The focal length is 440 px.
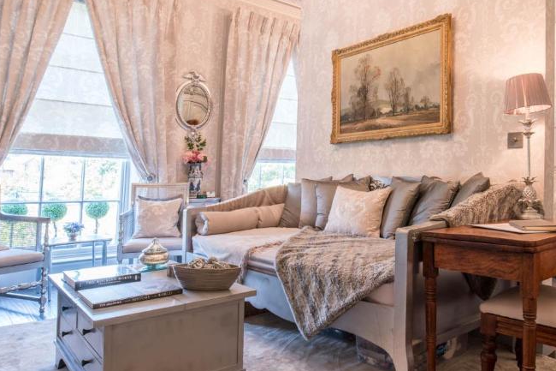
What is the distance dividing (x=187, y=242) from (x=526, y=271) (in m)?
2.73

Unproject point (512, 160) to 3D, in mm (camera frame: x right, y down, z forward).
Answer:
(1516, -160, 2734)

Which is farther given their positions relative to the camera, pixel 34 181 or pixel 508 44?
pixel 34 181

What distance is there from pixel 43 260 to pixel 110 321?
2.26m

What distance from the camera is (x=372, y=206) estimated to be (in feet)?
10.3

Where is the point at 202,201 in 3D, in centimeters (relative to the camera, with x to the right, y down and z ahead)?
(-82, 17, 494)

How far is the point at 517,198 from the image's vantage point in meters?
2.55

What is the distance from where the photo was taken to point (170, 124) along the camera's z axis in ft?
17.2

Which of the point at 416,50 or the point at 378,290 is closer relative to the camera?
the point at 378,290

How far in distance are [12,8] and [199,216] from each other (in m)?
2.65

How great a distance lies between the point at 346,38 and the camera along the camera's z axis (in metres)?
4.06

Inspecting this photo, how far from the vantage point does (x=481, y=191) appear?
8.72ft

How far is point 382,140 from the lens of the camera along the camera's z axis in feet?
12.2

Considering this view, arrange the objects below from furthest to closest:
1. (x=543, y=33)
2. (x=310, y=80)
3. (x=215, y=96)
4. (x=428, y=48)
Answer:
(x=215, y=96), (x=310, y=80), (x=428, y=48), (x=543, y=33)

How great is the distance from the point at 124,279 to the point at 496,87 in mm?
2548

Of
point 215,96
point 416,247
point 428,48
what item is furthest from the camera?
point 215,96

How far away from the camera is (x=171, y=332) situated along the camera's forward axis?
2006 mm

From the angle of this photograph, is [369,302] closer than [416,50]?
Yes

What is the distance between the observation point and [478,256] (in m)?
1.80

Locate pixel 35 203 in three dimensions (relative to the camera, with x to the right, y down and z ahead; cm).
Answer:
(-243, 17, 466)

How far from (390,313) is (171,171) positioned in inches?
145

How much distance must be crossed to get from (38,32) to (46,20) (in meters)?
0.16

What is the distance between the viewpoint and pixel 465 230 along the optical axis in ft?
6.48
